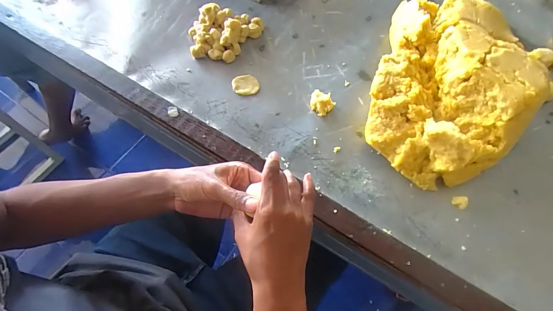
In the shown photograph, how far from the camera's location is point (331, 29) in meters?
0.62

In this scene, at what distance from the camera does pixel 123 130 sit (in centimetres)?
130.0

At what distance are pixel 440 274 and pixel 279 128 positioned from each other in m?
0.31

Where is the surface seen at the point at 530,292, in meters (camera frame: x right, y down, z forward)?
(0.335, 0.181, 0.410)

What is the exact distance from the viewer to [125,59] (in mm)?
568

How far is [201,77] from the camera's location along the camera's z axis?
1.834 ft

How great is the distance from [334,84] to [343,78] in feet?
0.08

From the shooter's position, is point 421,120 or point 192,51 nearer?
point 421,120

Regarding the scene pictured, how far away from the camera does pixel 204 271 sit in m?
0.49

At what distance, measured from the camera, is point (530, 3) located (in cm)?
66.6

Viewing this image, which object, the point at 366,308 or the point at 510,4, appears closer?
the point at 510,4

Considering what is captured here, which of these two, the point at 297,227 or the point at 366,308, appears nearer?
the point at 297,227

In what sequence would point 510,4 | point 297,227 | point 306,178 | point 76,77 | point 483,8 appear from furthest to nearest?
1. point 510,4
2. point 76,77
3. point 483,8
4. point 306,178
5. point 297,227

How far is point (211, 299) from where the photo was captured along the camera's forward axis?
0.47m

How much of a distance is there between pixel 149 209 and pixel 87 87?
0.34m

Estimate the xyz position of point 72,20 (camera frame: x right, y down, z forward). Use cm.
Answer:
(-40.7, -27.0, 61.9)

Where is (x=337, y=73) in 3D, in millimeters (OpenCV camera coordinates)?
(112, -151, 570)

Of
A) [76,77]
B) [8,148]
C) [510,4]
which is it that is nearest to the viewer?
[76,77]

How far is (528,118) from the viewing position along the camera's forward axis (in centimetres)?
42.6

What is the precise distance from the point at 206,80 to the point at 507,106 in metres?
0.46

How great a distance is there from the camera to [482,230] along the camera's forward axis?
44.7cm

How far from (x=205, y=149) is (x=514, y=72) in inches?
18.04

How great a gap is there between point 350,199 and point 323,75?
0.780ft
